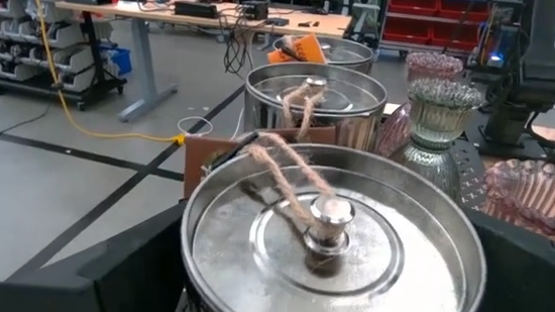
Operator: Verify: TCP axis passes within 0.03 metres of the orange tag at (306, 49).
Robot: No
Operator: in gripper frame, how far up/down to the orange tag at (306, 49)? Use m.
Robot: 0.050 metres up
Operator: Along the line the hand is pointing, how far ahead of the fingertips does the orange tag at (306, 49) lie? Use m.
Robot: 0.123 metres
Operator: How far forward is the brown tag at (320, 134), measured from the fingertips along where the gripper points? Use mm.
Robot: 45 millimetres
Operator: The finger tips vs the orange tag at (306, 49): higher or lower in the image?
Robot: Lower
